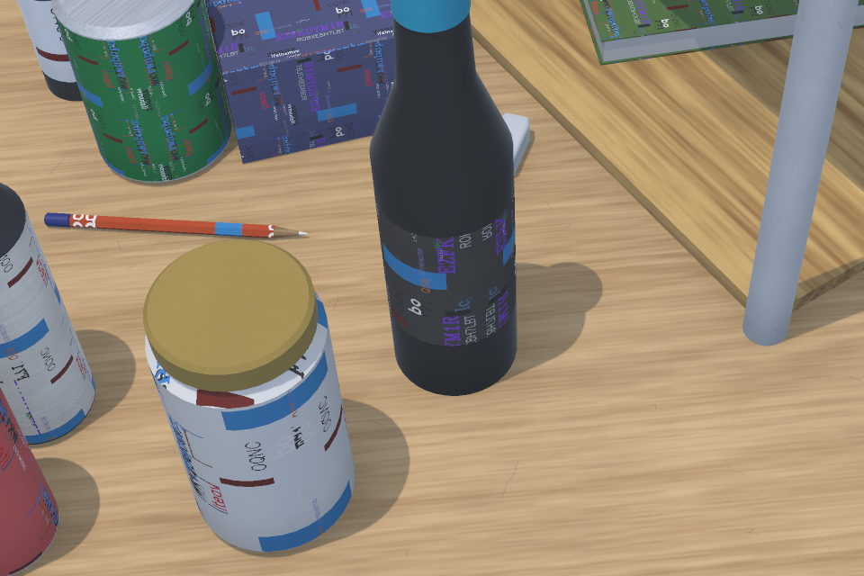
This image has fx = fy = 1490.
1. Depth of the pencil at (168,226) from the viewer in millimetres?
777
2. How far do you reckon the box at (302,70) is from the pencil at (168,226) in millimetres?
107
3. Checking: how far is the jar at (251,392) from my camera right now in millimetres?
566
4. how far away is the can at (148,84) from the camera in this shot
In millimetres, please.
746
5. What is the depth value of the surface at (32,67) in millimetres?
870
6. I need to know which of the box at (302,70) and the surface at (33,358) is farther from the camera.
box at (302,70)
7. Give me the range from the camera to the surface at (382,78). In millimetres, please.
788
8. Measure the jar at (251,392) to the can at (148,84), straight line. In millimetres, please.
240
